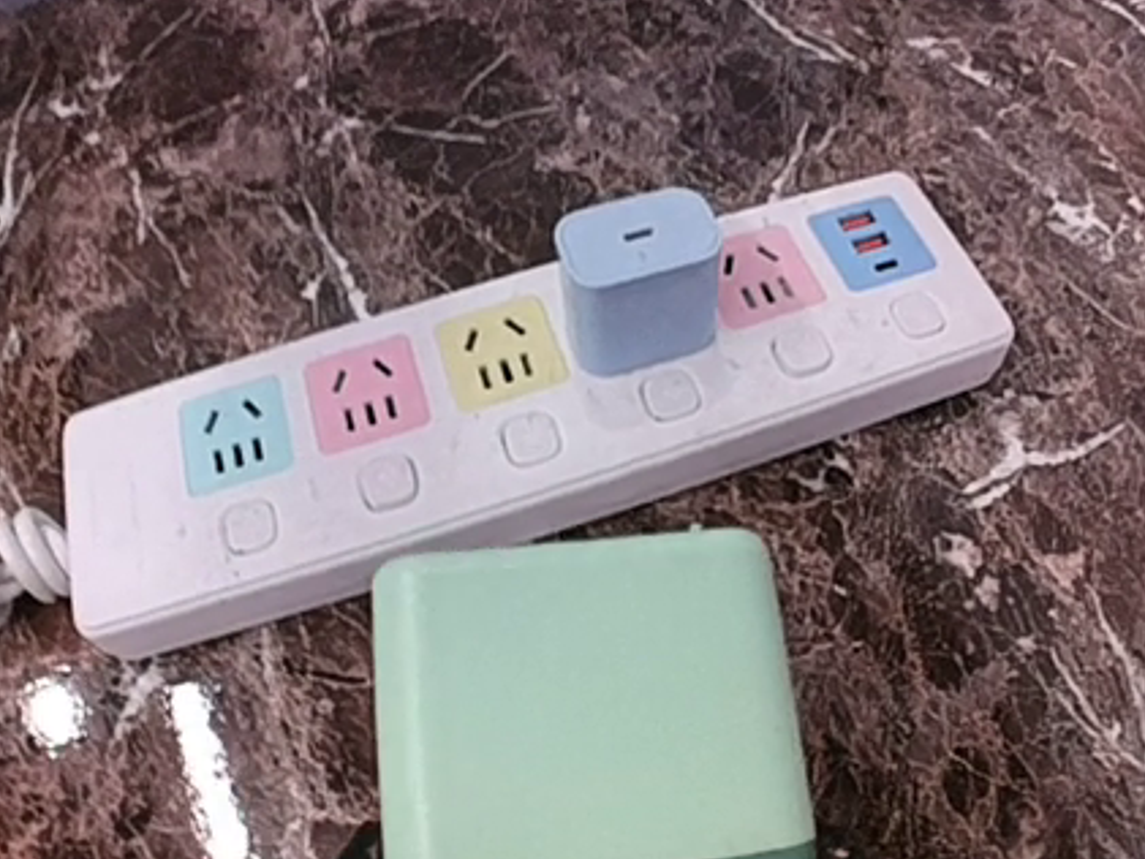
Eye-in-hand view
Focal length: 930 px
Q: If the long power strip seen at (x=240, y=490) got shoved away from the light-blue plug seen at (x=640, y=256), would it move to the right from the camera's view?
A: no
Q: Which way would you flick the light-blue plug seen at (x=640, y=256), left or right from the camera's view, to shrink its gap to the long power strip seen at (x=240, y=490)?
A: left
Q: If the image is read out row by row starting from the top, is the light-blue plug seen at (x=640, y=256) reached after the long power strip seen at (x=240, y=490)?
A: no
Q: If a banner gradually covered the image from the bottom up, which of the light-blue plug seen at (x=640, y=256) or the long power strip seen at (x=240, y=490) would be hidden first?
A: the long power strip
